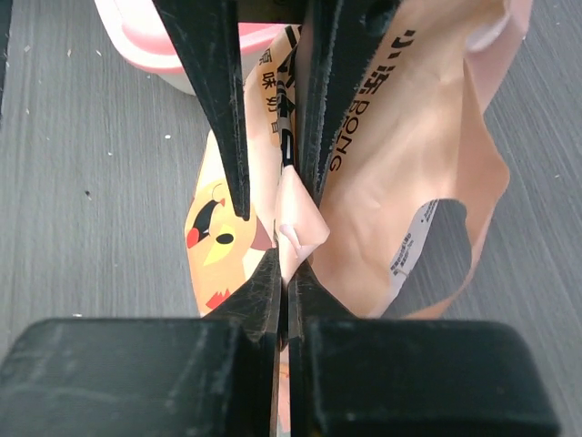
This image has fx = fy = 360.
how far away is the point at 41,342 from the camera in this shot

Approx. 33 mm

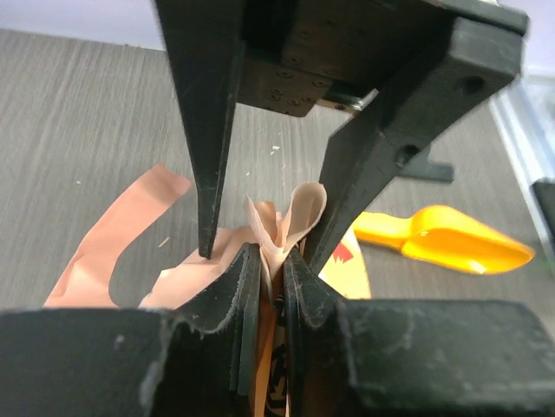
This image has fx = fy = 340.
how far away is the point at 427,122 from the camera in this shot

Approx. 109 mm

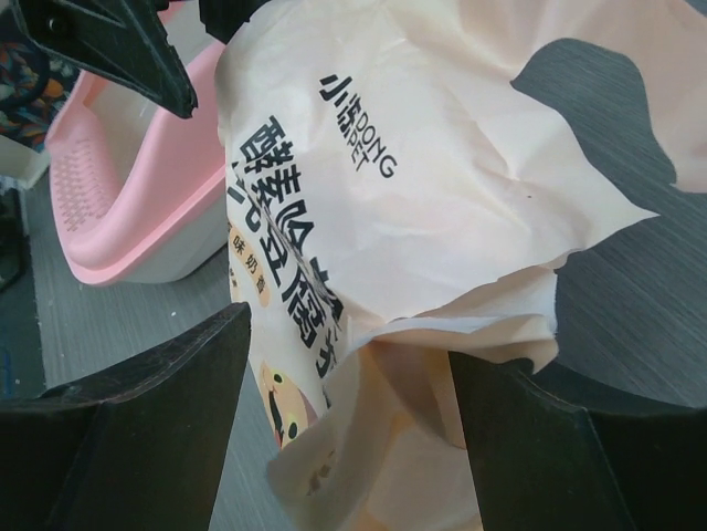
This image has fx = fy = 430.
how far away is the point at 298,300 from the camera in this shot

Approx. 168 mm

